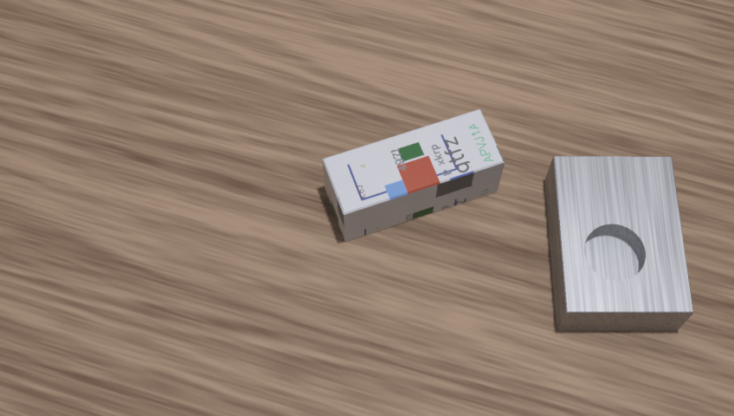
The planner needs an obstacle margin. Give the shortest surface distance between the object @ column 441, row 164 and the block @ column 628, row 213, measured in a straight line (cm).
2.7
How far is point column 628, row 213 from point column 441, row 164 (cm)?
10.0
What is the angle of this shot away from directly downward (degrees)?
25
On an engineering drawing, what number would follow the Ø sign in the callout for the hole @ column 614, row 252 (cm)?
3.1
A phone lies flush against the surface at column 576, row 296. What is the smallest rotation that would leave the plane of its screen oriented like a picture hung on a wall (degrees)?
90
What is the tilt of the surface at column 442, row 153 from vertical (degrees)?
90
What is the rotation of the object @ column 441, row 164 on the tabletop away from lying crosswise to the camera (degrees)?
20
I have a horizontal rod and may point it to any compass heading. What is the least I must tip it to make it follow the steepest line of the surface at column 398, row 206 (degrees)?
90
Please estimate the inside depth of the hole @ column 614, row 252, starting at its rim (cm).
1.5
